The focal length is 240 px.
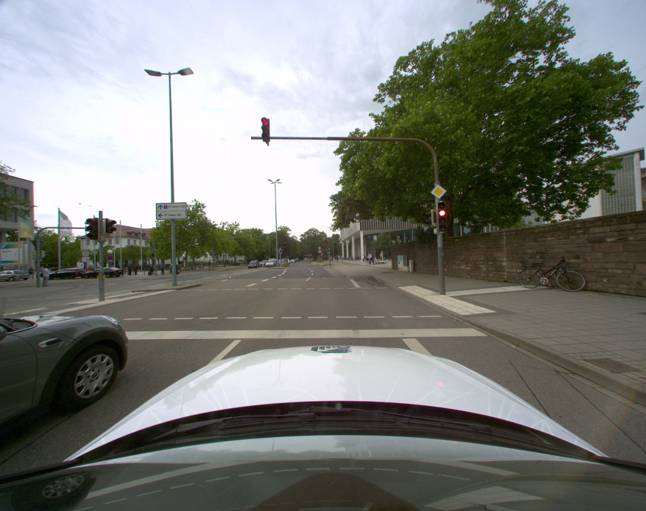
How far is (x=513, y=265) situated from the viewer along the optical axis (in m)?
10.2

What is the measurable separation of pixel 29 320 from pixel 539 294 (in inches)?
425

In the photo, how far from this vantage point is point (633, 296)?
643cm

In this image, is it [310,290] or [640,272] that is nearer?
[640,272]

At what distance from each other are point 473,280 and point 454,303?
18.4ft

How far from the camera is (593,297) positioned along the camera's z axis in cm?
655

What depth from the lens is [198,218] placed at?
41.0 m

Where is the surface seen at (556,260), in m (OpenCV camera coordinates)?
(7.84, 0.23, 8.27)

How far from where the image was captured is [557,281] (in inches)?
299

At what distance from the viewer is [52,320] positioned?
2441mm

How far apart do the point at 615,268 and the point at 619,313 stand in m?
2.85

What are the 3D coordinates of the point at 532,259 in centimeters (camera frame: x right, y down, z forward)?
(788, 19, 931)

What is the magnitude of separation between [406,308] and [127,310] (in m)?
8.37

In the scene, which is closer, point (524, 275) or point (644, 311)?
point (644, 311)

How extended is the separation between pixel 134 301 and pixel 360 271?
61.2ft

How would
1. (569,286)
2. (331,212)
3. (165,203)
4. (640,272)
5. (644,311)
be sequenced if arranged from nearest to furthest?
(644,311) < (640,272) < (569,286) < (165,203) < (331,212)

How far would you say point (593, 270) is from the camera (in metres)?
7.42

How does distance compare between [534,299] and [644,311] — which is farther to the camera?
[534,299]

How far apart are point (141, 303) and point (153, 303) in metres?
0.38

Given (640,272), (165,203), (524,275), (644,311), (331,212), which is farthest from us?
(331,212)

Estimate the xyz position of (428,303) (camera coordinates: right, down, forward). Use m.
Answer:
(3.23, 1.55, 7.72)

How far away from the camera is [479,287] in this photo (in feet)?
32.0

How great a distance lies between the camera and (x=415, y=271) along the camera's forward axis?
19053 millimetres
